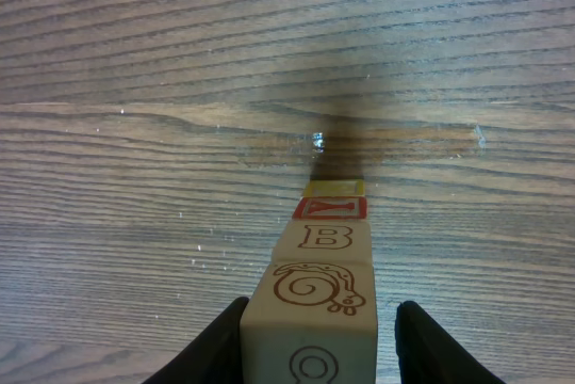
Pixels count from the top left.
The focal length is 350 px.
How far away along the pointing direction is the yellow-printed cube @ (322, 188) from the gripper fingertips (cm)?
8.9 cm.
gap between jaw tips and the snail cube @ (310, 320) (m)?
0.021 m.
